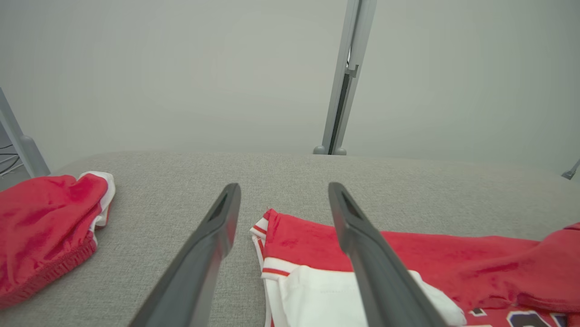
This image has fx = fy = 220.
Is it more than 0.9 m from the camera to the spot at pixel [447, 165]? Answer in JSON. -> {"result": false}
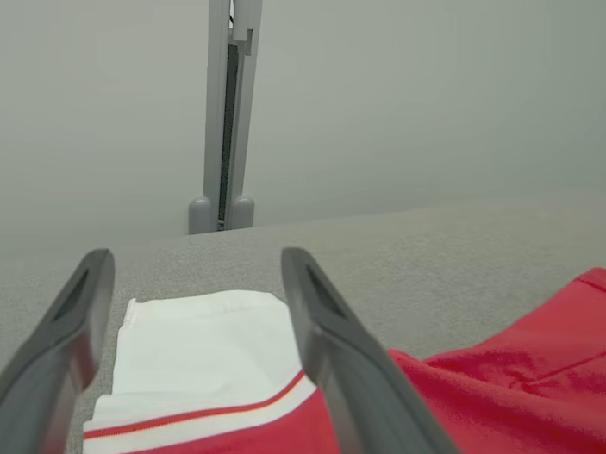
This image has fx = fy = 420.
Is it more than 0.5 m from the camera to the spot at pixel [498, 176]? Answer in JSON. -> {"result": true}
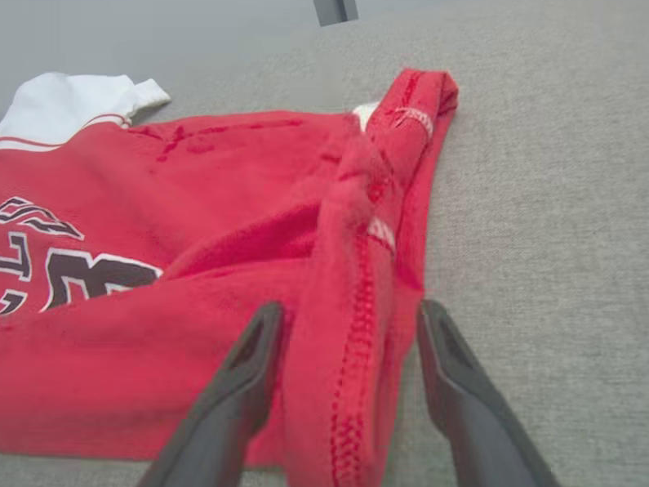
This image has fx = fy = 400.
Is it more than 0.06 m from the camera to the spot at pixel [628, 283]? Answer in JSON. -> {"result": true}
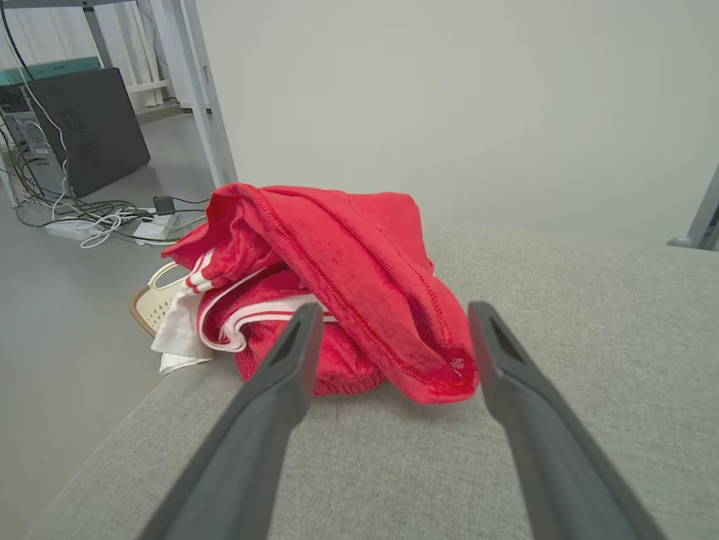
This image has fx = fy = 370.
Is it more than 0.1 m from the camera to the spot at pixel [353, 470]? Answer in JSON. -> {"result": true}
